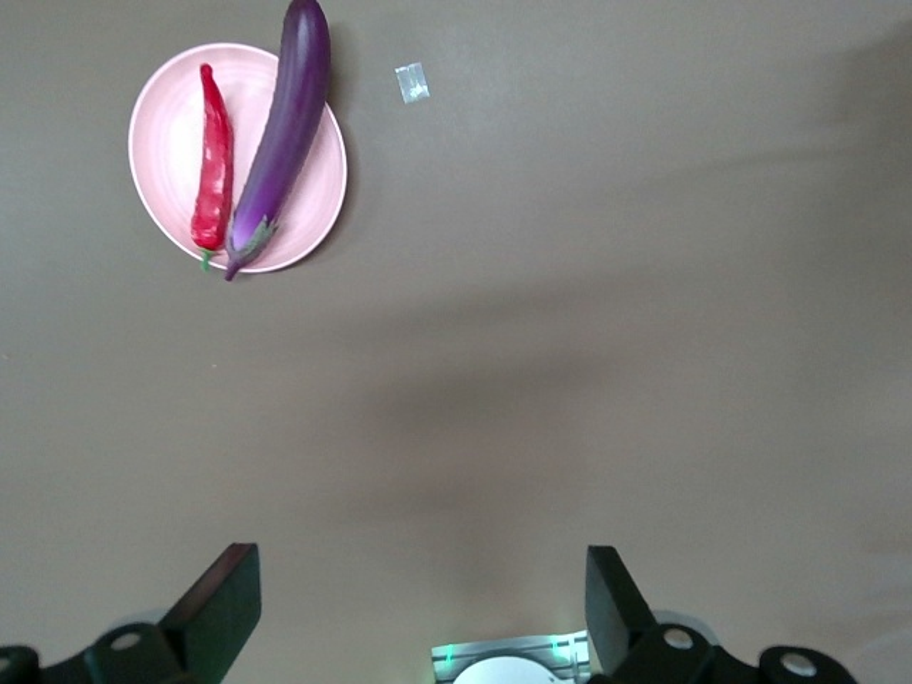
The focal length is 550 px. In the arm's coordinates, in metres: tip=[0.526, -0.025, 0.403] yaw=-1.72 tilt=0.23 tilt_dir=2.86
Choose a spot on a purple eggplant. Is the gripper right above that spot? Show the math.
Purple eggplant: at (302, 79)
Where the gripper would land: (461, 281)
Offset right in the image: about -0.124 m
Offset up in the image: about 0.181 m
Image right, in the arm's axes = (cos(yaw), sin(yaw)) = (cos(-1.72), sin(-1.72)) = (-0.149, -0.989)
Image up, in the arm's axes = (-sin(yaw), cos(yaw)) = (0.989, -0.149)
Move = offset right * image right + offset up * image up = -0.124 * (-0.149, -0.989) + 0.181 * (0.989, -0.149) = (0.197, 0.096) m
Goal = tip + move = (0.526, -0.025) + (0.197, 0.096) = (0.723, 0.071) m
Distance to move = sqrt(0.197^2 + 0.096^2) = 0.219 m
Lined up (within 0.02 m)? 0.219 >= 0.02, so no
